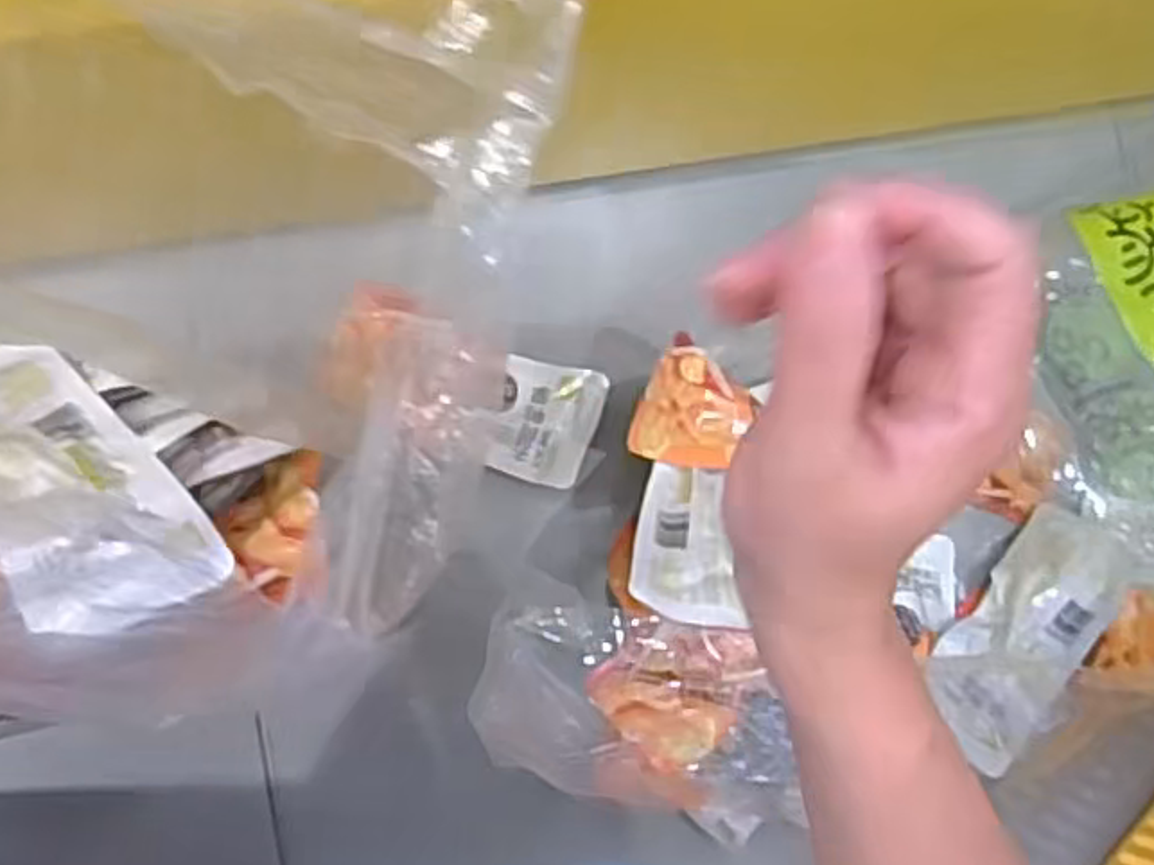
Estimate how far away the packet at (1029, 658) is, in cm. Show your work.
Opposite edges: (1110, 527), (955, 739)
Real size ~ 15.4 cm
Size in pixels = sqrt((1110 - 955)**2 + (739 - 527)**2) = 263 px
Focal length ~ 1100 px
Distance from the camera = focal length * real size / size in pixels = 1100 * 15.4 / 263 = 64.4 cm
